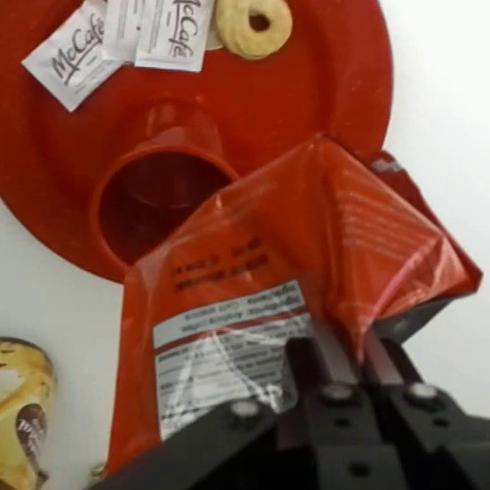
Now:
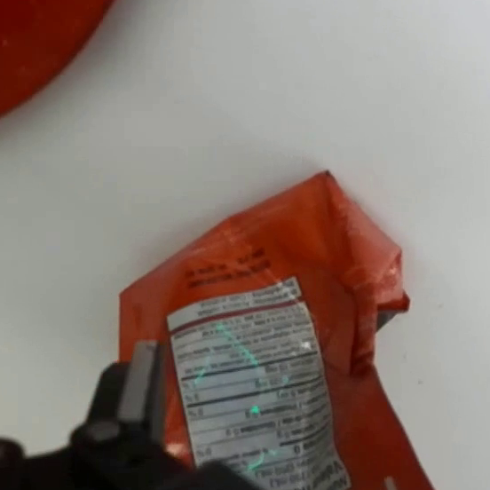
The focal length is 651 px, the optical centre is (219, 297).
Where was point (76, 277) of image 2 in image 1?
hidden
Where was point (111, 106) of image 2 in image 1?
hidden
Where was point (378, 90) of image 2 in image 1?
[475, 214]
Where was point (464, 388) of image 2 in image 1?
out of view
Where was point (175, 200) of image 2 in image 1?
hidden
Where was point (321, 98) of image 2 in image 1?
[449, 223]
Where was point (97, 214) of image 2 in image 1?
hidden
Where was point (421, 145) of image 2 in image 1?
out of view
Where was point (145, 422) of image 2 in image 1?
on the gripper
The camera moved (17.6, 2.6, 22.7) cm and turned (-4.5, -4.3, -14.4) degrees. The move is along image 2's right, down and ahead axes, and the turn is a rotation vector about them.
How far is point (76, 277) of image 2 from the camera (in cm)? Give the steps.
In image 1: hidden, so can't triangulate
Depth ≈ 28.8 cm
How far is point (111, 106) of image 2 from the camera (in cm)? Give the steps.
In image 1: hidden, so can't triangulate
Depth ≈ 23.6 cm
